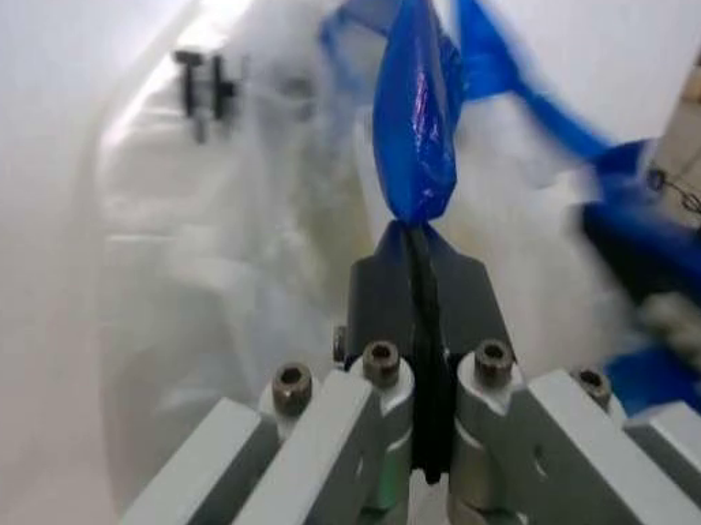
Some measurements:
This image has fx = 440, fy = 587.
What depth would a depth sensor at the camera report for the bag at pixel (239, 231)?

About 29.9cm.

What's the distance from my viewpoint to the point at (306, 475)?

Somewhere near 6.5cm.

How far is the point at (216, 461) from where the picture was taken?

About 7.1cm from the camera.

Say how far the point at (306, 475) is from the bag at pixel (239, 231).

24.7cm

